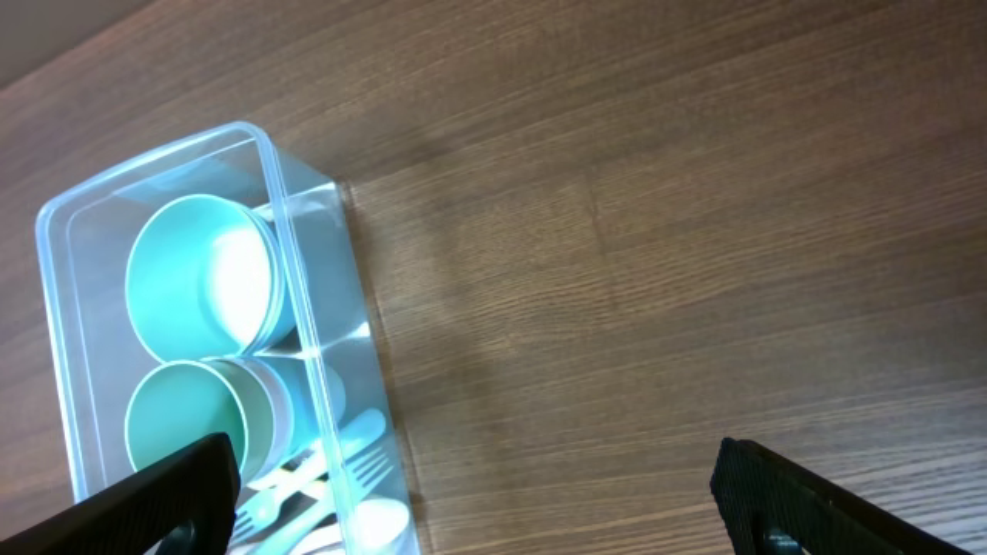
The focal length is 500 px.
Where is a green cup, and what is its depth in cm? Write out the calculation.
Position in the image: (196, 400)
Endpoints: (126, 409), (273, 425)
Apparent size = √((273 − 126)² + (425 − 409)²) = 148 px
Actual size ≈ 7.9 cm
Distance = focal length × actual size / apparent size = 500 × 7.9 / 148 = 26.7 cm
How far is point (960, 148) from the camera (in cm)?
28.3
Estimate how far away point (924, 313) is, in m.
0.283
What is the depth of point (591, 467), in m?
0.324
